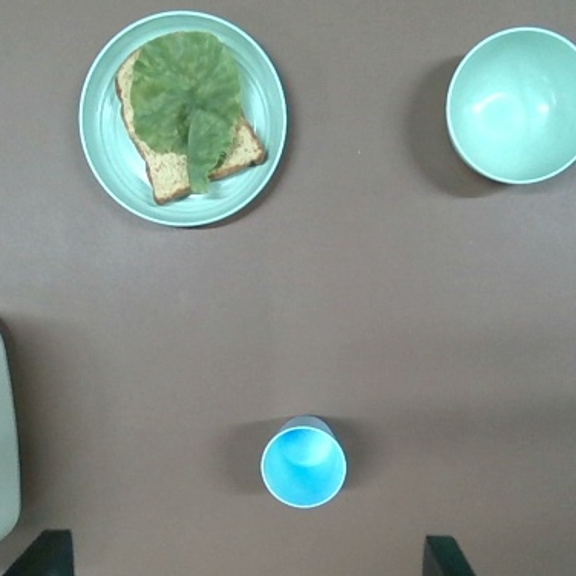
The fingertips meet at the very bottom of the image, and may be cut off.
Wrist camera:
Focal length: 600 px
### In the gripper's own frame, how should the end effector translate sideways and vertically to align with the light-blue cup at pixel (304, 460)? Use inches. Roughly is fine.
right by 1 inch and down by 4 inches

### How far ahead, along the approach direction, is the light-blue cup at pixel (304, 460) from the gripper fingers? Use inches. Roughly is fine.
about 17 inches

